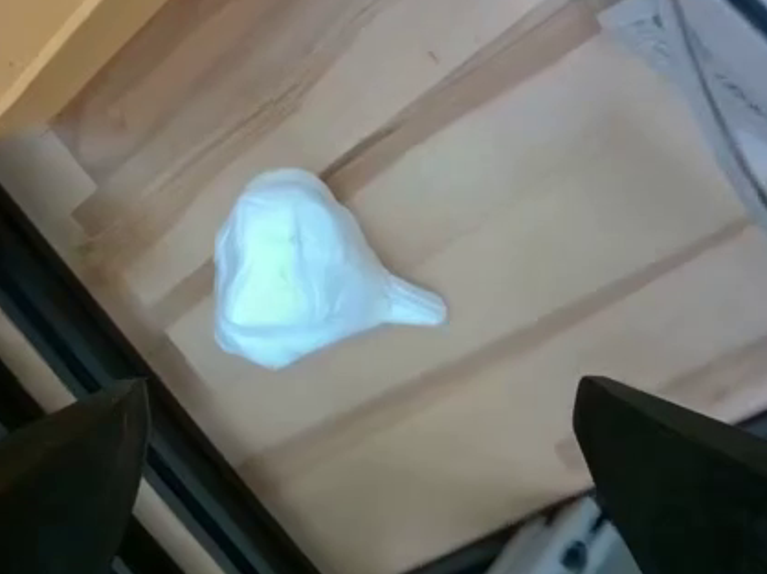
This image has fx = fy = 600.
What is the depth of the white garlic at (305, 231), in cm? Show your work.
Actual span ~ 5.9 cm
Opposite edges: (288, 168), (336, 341)
Span in the image = sqrt((336 - 288)**2 + (341 - 168)**2) = 180 px
Depth = focal length * actual span / span in the image = 600 * 5.9 / 180 = 19.7 cm
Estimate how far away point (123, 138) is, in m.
0.208
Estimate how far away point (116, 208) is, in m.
0.218
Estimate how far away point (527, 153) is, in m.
0.182
